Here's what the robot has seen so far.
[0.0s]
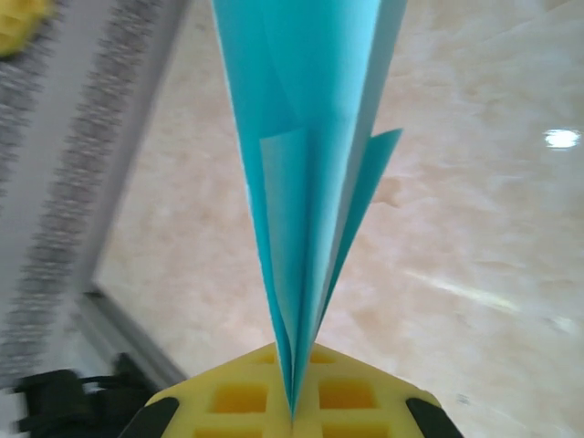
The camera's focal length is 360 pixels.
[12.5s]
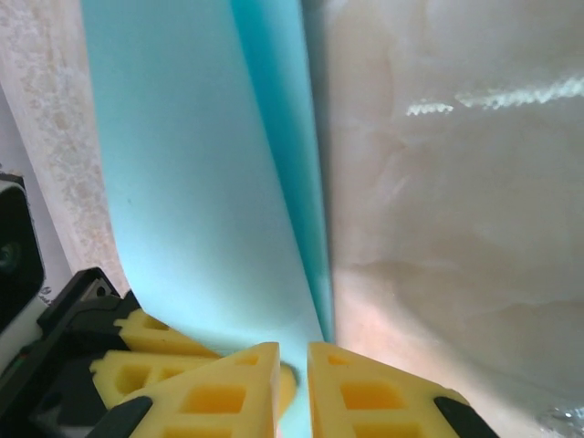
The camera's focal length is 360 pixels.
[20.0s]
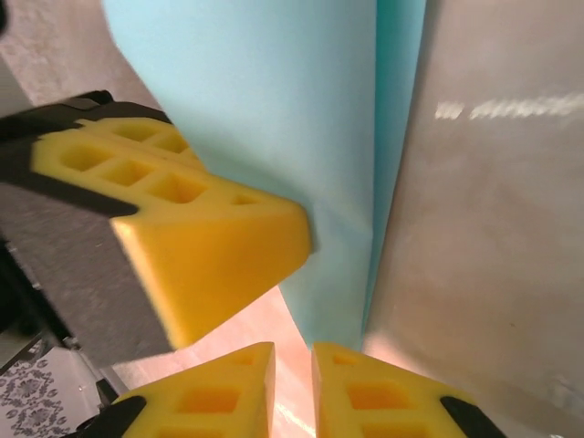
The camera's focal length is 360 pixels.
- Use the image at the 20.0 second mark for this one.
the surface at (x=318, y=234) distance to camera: 84mm
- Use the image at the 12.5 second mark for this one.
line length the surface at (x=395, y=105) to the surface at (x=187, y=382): 72mm
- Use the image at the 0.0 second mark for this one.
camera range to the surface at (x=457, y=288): 269mm
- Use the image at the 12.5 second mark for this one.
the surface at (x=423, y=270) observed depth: 87mm
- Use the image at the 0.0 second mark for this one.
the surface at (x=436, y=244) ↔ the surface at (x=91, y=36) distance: 650mm
